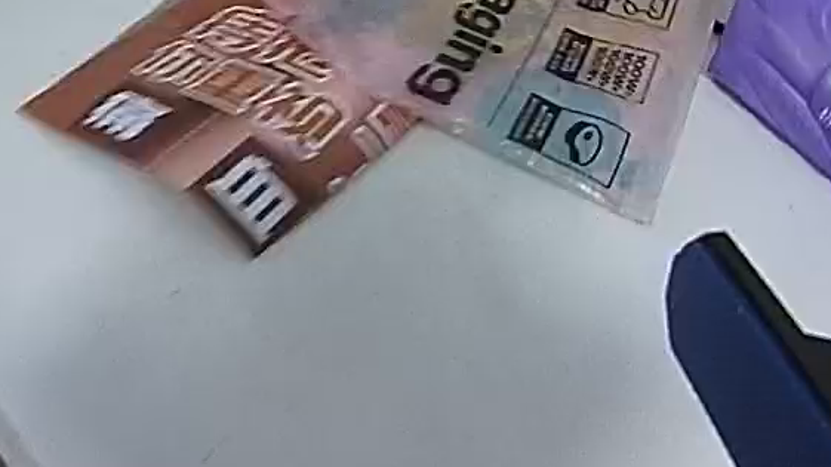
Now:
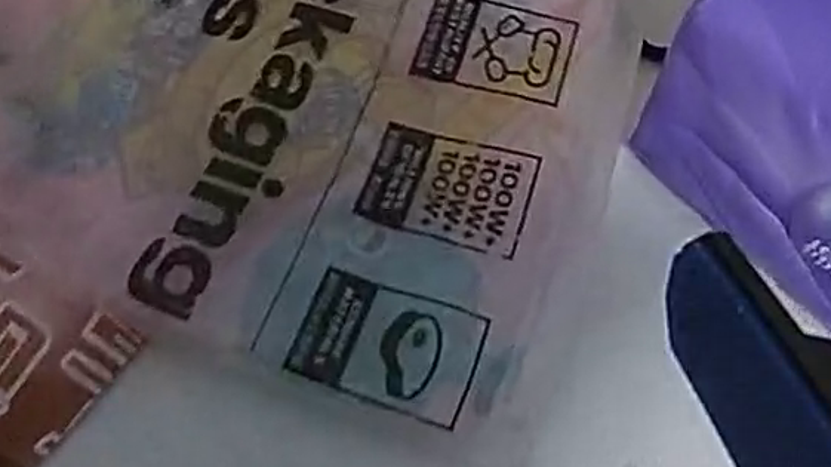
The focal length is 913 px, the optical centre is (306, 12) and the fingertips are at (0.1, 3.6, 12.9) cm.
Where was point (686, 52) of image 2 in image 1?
out of view
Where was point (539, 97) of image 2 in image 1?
[657, 24]
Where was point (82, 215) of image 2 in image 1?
[368, 52]
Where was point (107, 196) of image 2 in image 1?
[385, 43]
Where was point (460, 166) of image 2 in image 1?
[609, 54]
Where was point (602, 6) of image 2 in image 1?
out of view
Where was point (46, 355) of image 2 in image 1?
[346, 124]
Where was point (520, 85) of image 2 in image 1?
[645, 17]
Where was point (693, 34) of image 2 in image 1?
out of view
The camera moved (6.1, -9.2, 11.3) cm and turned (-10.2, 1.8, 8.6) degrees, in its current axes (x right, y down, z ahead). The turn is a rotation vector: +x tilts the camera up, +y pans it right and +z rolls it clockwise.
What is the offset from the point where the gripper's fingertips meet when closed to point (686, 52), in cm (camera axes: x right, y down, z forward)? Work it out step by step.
Match in image 1: out of view, so can't triangulate
Depth by eye ≈ 18.1 cm
Right of the camera ≈ 8.0 cm
Down from the camera ≈ 0.8 cm
Offset = (right, down, depth) - fingertips = (8.0, 0.8, 18.1) - (0.1, 3.6, 12.9) = (7.9, -2.8, 5.2) cm
Is that point where the fingertips would close? no
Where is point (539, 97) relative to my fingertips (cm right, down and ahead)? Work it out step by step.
Match in image 1: (657, 24)
Lens distortion: noticeable, but triangulation still works here
With the camera's turn undone = (657, 24) rotated by (10.2, -1.8, -8.6) degrees = (616, -190)
Disparity in y = -190 - 97 = -287 px
Pixels from centre = -190 - 12 = -202 px
Depth = (focal length * move down - pixels from centre * move ahead) / disparity = (913 * (-9.2) - (-202) * 11.3) / (-287) = (-8399.6 - (-2282.6)) / (-287) = -6117 / (-287) = 21.3 cm
Right of the camera ≈ 5.6 cm
Down from the camera ≈ 2.0 cm
Offset = (right, down, depth) - fingertips = (5.6, 2.0, 21.3) - (0.1, 3.6, 12.9) = (5.5, -1.6, 8.4) cm
Is that point where the fingertips would close? no
